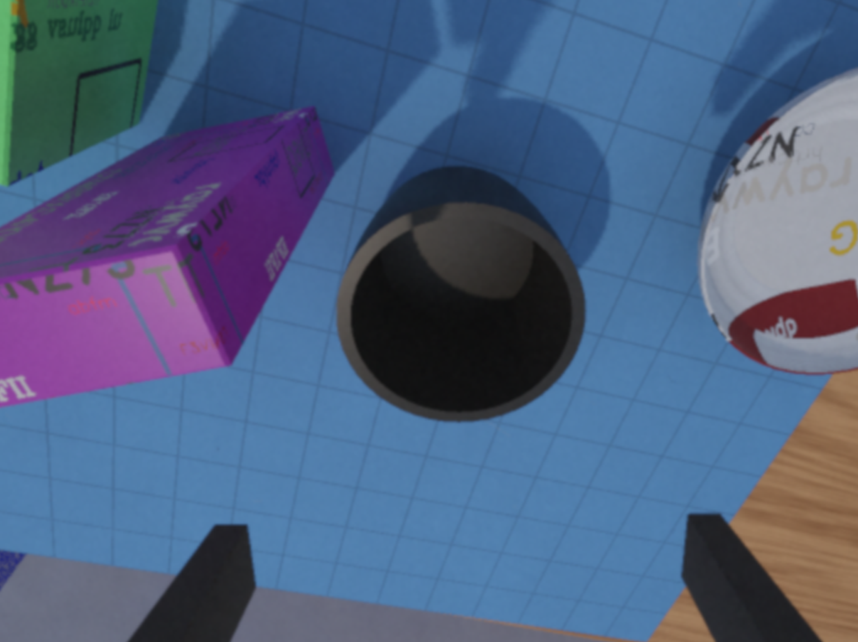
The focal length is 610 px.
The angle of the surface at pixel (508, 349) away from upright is 5 degrees.
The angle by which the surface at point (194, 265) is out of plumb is 1 degree.
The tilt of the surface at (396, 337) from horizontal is 85 degrees.
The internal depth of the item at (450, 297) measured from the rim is 57mm.
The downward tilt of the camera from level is 61 degrees.
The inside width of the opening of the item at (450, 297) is 70mm.
